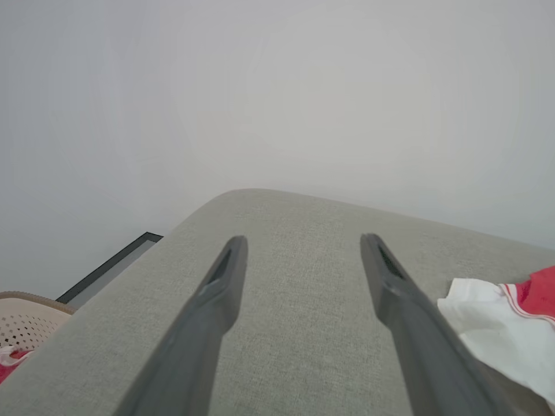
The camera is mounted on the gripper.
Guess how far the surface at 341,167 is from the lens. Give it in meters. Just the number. 0.59
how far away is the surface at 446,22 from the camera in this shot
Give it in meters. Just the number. 0.43
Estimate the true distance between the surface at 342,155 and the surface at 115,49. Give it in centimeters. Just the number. 57
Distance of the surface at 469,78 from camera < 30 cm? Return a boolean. false
